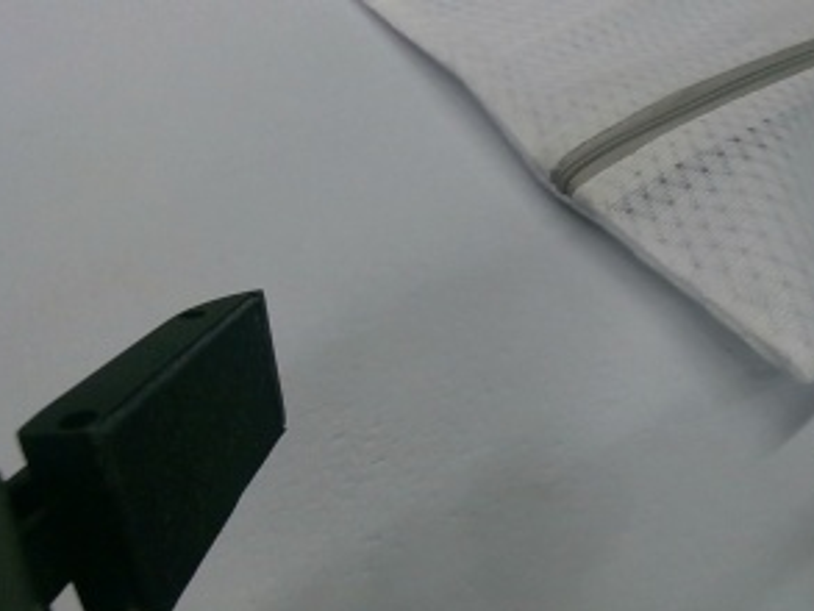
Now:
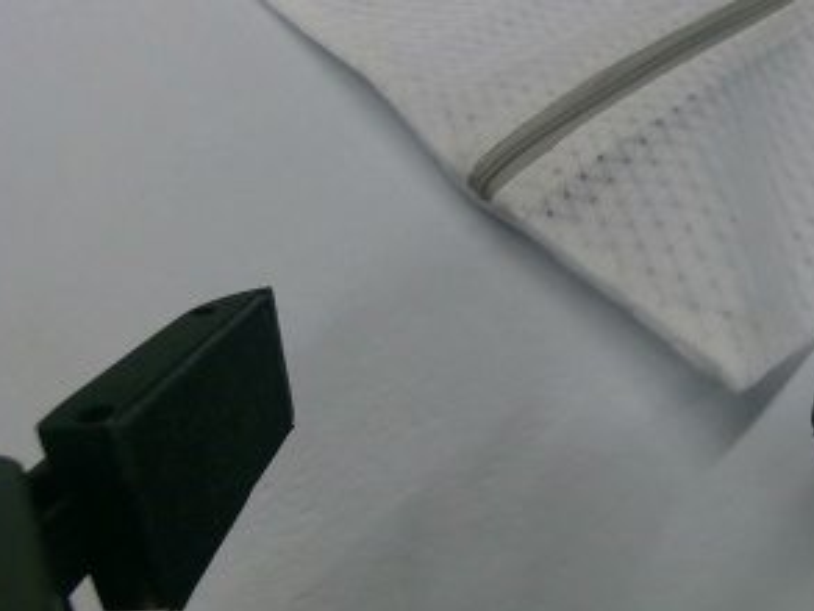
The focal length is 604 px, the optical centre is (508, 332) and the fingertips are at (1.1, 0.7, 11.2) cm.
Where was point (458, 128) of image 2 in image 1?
[544, 127]
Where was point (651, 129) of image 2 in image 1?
[728, 144]
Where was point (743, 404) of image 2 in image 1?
[807, 395]
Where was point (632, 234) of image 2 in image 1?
[707, 236]
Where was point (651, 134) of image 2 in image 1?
[728, 149]
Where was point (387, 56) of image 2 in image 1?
[477, 56]
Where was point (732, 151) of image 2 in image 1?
[801, 172]
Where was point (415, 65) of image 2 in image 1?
[503, 66]
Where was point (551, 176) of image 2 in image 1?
[632, 177]
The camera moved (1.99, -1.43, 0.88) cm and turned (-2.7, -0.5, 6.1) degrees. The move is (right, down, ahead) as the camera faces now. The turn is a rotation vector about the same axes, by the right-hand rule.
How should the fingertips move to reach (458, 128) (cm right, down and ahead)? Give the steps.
Same point in image 1: (544, 127)
Lens distortion: small
Corrected for the turn = (544, 127) rotated by (2.7, 0.5, -6.1) degrees = (526, 92)
Disparity in x = 526 - 458 = 68 px
Pixels from centre = 526 - 508 = 18 px
Depth = (focal length * move right - pixels from centre * move ahead) / disparity = (604 * 1.99 - 18 * 0.88) / 68 = (1201.96 - 15.84) / 68 = 1186.12 / 68 = 17.4 cm
Right of the camera = (x - centre x) * depth / focal length = (458 - 508) * 17.4 / 604 = -1.4 cm
Down from the camera = (y - centre y) * depth / focal length = (128 - 332) * 17.4 / 604 = -5.9 cm
From the fingertips = (right, down, depth) - fingertips = (-1.4, -5.9, 17.4) - (1.1, 0.7, 11.2) = (-2.5, -6.6, 6.2) cm
Between the fingers? no
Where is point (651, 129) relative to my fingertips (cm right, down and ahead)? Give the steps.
Same point in image 1: (728, 144)
Lens distortion: small
Corrected for the turn = (728, 144) rotated by (2.7, 0.5, -6.1) degrees = (715, 88)
Disparity in x = 715 - 651 = 64 px
Pixels from centre = 715 - 508 = 207 px
Depth = (focal length * move right - pixels from centre * move ahead) / disparity = (604 * 1.99 - 207 * 0.88) / 64 = (1201.96 - 182.16) / 64 = 1019.8 / 64 = 15.9 cm
Right of the camera = (x - centre x) * depth / focal length = (651 - 508) * 15.9 / 604 = 3.8 cm
Down from the camera = (y - centre y) * depth / focal length = (129 - 332) * 15.9 / 604 = -5.3 cm
From the fingertips = (right, down, depth) - fingertips = (3.8, -5.3, 15.9) - (1.1, 0.7, 11.2) = (2.7, -6.0, 4.7) cm
Between the fingers? no
